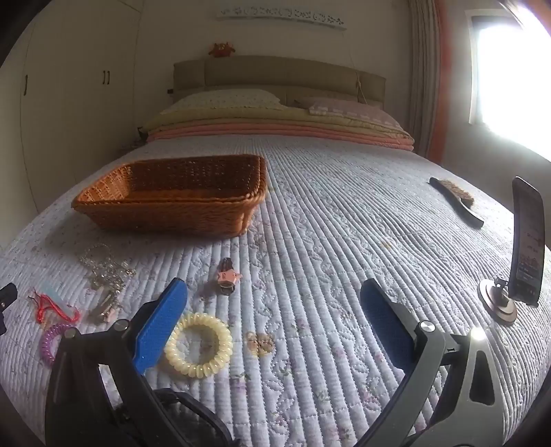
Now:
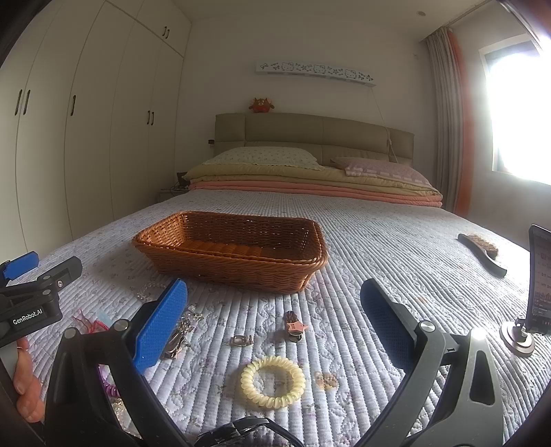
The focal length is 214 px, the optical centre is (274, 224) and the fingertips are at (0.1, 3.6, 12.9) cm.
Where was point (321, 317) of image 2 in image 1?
[262, 264]
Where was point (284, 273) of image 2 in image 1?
[215, 213]
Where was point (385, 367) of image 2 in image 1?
[336, 328]
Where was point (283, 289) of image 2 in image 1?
[221, 232]
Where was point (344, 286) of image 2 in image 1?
[293, 227]
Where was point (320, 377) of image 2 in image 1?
[253, 340]
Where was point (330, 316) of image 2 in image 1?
[272, 262]
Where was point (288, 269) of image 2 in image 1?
[217, 209]
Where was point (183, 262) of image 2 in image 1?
[117, 215]
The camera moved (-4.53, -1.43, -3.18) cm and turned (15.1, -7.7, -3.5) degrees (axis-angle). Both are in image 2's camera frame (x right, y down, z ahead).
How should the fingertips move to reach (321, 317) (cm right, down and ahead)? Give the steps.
Same point in image 1: (262, 264)
Lens distortion: too large to triangulate
Depth by eye ≈ 23.7 cm
Right of the camera ≈ 5.7 cm
Down from the camera ≈ 11.4 cm
Offset = (right, down, depth) - fingertips = (5.7, 11.4, 23.7) - (0.1, 3.6, 12.9) = (5.6, 7.8, 10.8) cm
Would the fingertips close on that exact spot? no
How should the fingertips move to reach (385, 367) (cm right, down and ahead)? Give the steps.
Same point in image 1: (336, 328)
Lens distortion: too large to triangulate
Depth by eye ≈ 15.1 cm
Right of the camera ≈ 10.8 cm
Down from the camera ≈ 14.0 cm
Offset = (right, down, depth) - fingertips = (10.8, 14.0, 15.1) - (0.1, 3.6, 12.9) = (10.7, 10.4, 2.2) cm
Would the fingertips close on that exact spot? no
